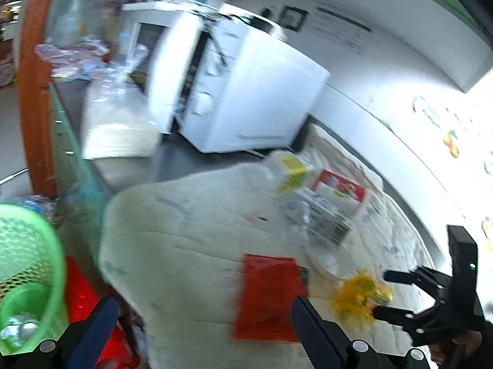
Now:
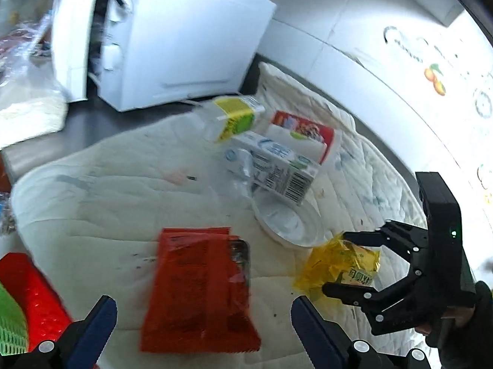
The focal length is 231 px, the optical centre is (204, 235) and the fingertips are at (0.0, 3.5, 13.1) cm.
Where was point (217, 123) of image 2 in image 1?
[281, 177]
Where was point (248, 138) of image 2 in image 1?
[304, 192]
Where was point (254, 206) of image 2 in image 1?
[307, 246]
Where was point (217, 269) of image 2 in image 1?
[287, 286]
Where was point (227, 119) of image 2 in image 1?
[289, 175]
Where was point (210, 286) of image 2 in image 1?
[284, 296]
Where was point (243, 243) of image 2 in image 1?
[306, 269]
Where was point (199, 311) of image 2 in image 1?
[275, 313]
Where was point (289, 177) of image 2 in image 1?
[333, 226]
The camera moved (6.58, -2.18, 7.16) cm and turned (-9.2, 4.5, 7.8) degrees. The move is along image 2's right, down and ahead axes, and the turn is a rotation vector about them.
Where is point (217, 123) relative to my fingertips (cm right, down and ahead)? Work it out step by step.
Match in image 1: (281, 177)
Lens distortion: too large to triangulate
Estimated depth ≈ 27.3 cm
Right of the camera ≈ 1.7 cm
Down from the camera ≈ -14.4 cm
Offset = (right, down, depth) - fingertips = (1.7, -14.4, 27.3) - (0.0, 3.5, 13.1) = (1.7, -17.9, 14.2) cm
Is that point where the fingertips would close? no
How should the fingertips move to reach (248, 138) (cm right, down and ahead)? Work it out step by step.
Match in image 1: (304, 192)
Lens distortion: too large to triangulate
Estimated depth ≈ 26.0 cm
Right of the camera ≈ 5.4 cm
Down from the camera ≈ -11.9 cm
Offset = (right, down, depth) - fingertips = (5.4, -11.9, 26.0) - (0.0, 3.5, 13.1) = (5.4, -15.4, 12.9) cm
Is that point where the fingertips would close? no
